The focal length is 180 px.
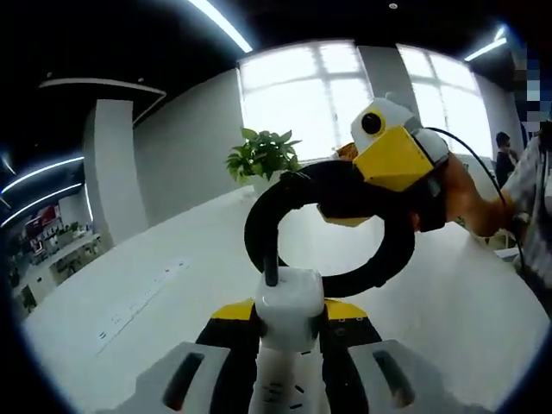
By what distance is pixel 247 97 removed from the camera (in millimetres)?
2060

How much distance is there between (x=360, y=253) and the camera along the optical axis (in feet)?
0.90

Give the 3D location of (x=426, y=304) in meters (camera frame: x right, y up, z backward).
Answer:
(0.152, -0.094, -0.135)

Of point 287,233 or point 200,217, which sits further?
point 200,217

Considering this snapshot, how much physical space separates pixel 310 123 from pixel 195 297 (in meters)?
2.26

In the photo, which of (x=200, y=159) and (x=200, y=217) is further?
(x=200, y=159)

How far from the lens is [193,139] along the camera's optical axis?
236.0 cm

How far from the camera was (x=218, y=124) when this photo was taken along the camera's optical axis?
2.23m

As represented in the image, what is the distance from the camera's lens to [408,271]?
0.647 feet

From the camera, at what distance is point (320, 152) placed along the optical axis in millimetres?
2124

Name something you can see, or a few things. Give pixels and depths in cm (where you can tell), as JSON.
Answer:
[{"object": "strip", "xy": [297, 406]}, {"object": "plant", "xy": [261, 158], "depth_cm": 77.0}, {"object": "white charger", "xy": [290, 304], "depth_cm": 8.8}]

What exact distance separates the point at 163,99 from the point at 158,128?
21.85 inches

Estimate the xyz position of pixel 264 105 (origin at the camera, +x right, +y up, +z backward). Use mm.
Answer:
(-268, 1461, -2057)

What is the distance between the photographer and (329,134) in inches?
80.09

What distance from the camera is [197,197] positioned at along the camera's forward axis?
2639 millimetres

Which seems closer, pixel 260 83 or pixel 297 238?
pixel 297 238

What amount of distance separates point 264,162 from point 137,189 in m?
2.51
